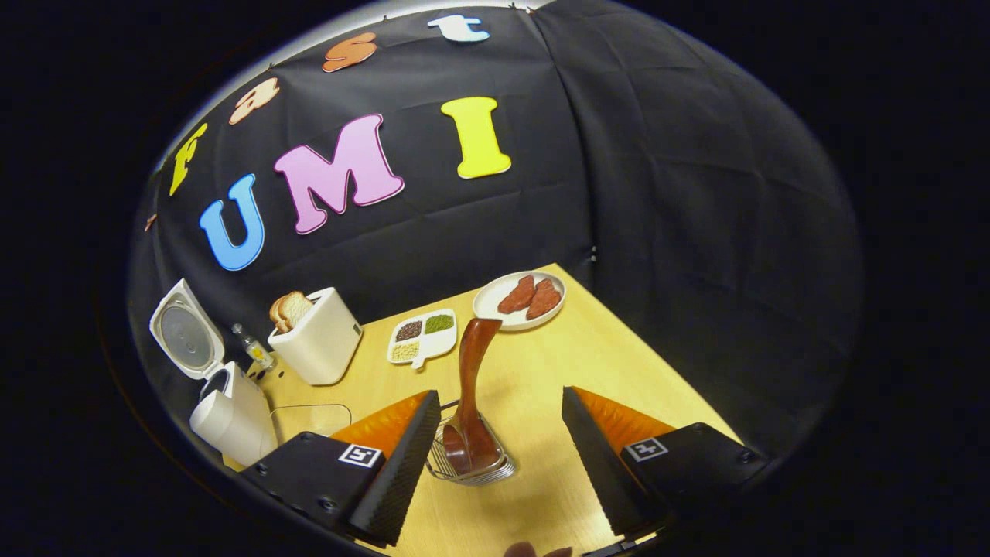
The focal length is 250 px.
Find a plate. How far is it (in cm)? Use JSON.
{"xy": [500, 287], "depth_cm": 57.5}
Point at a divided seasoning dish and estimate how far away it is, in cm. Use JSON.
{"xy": [424, 335], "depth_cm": 48.9}
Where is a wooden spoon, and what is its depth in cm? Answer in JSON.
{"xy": [469, 443], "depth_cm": 18.3}
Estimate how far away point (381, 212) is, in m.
0.608
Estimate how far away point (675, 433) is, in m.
0.062
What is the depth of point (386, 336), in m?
0.533
